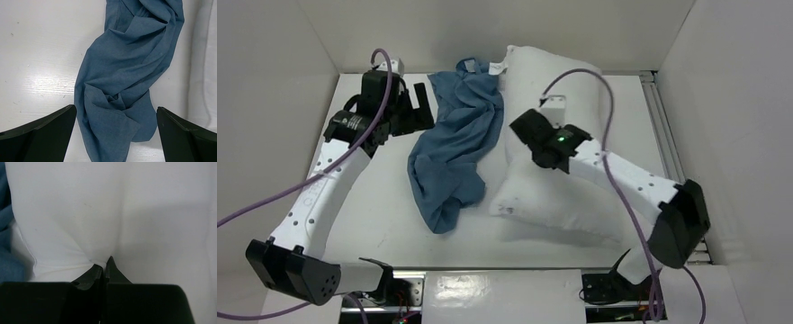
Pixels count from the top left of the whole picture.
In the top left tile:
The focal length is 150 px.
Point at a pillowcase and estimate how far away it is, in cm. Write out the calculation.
Position in the image: (125, 75)
Endpoints: (78, 74), (149, 92)
Apparent size = sqrt((149 - 78)**2 + (92 - 74)**2) = 73 px
Physical size ~ 18.8 cm
Depth = focal length * physical size / apparent size = 150 * 18.8 / 73 = 38.6 cm
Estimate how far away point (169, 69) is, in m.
0.439
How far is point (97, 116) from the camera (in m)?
0.302
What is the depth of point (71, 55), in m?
0.386
